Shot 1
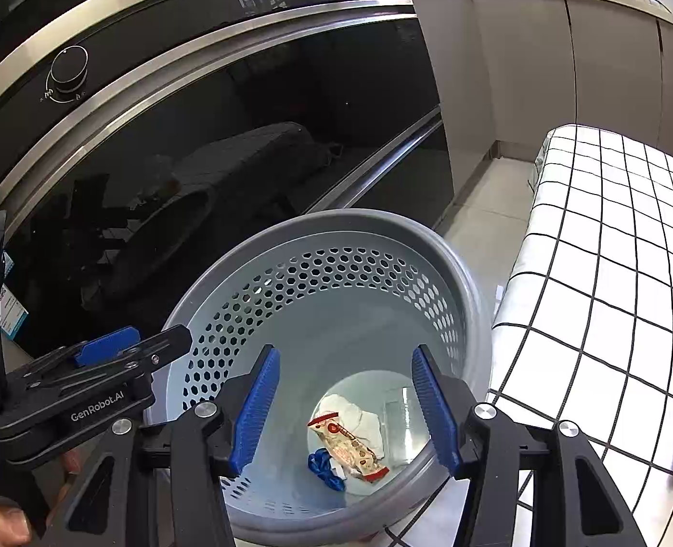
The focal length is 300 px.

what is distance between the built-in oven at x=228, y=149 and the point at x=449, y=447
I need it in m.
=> The built-in oven at x=228, y=149 and the point at x=449, y=447 are 0.36 m apart.
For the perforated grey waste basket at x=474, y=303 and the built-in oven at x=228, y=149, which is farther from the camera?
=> Between the perforated grey waste basket at x=474, y=303 and the built-in oven at x=228, y=149, the greater distance from the camera belongs to the built-in oven.
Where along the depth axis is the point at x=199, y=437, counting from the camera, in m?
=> The z-distance from the camera to the point at x=199, y=437 is 0.06 m.
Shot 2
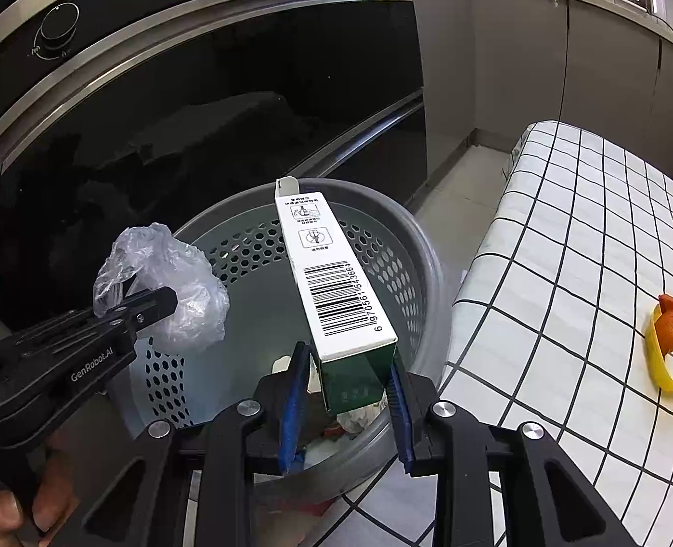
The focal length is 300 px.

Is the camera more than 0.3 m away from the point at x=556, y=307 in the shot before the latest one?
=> No.
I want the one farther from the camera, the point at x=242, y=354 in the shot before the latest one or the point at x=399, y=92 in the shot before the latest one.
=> Depth comparison of the point at x=242, y=354 in the shot before the latest one and the point at x=399, y=92 in the shot before the latest one: the farther is the point at x=399, y=92 in the shot before the latest one.
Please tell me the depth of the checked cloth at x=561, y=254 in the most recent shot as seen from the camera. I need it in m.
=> Seen from the camera, the checked cloth at x=561, y=254 in the most recent shot lies at a depth of 0.19 m.
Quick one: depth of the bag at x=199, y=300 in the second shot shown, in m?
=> Along the camera's viewing axis, the bag at x=199, y=300 in the second shot shown is 0.18 m out.
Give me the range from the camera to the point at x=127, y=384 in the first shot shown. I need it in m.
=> The camera is separated from the point at x=127, y=384 in the first shot shown by 0.10 m.
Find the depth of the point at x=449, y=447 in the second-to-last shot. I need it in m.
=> The camera is separated from the point at x=449, y=447 in the second-to-last shot by 0.07 m.
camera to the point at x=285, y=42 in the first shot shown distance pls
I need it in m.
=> Looking through the camera, the point at x=285, y=42 in the first shot shown is about 0.31 m away.
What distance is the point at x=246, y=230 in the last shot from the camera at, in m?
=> The range from the camera to the point at x=246, y=230 in the last shot is 0.30 m.
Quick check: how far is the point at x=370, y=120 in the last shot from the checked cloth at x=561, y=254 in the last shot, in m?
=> From the point at x=370, y=120 in the last shot to the checked cloth at x=561, y=254 in the last shot it is 0.46 m.
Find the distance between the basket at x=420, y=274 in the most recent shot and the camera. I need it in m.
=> The camera sees the basket at x=420, y=274 in the most recent shot at a depth of 0.18 m.
